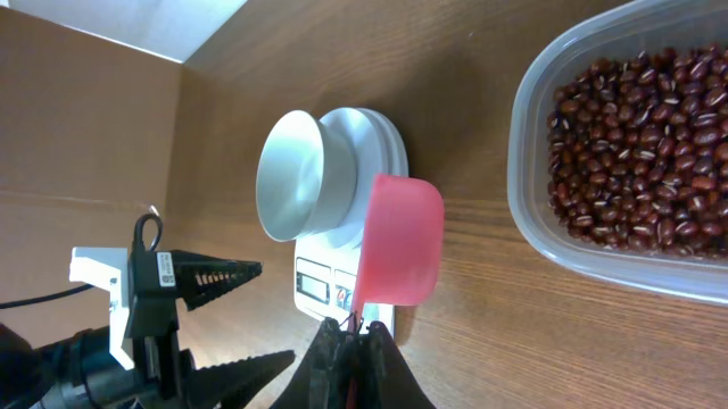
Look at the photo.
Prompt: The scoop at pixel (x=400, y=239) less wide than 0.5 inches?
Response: No

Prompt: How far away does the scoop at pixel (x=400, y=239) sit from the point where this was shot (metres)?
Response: Maybe 0.109 metres.

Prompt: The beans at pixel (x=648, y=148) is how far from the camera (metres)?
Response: About 0.167 metres.

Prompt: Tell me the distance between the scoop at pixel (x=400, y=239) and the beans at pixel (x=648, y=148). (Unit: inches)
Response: Roughly 5.4 inches in a straight line.

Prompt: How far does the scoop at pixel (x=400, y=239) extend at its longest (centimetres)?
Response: Roughly 3.9 centimetres.

